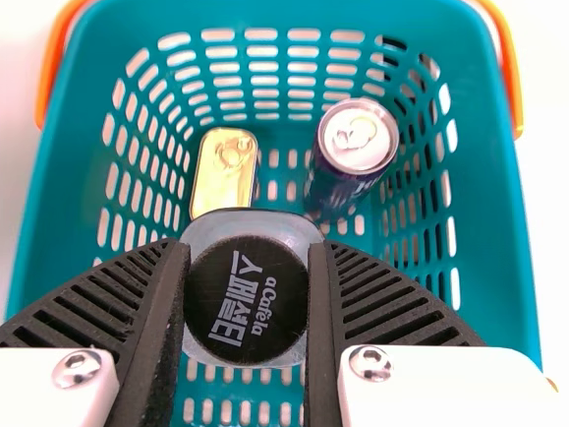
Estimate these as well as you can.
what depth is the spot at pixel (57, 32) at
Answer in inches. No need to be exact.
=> I'd estimate 9 inches.
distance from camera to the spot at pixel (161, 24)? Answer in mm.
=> I'd estimate 287 millimetres.
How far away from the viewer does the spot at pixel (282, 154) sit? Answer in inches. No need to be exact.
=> 17 inches or so.
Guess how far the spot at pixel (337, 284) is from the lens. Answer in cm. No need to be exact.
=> Around 10 centimetres.
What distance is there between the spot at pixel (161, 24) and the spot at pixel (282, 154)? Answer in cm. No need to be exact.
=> The distance is about 18 centimetres.
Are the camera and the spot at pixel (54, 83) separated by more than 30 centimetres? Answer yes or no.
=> no
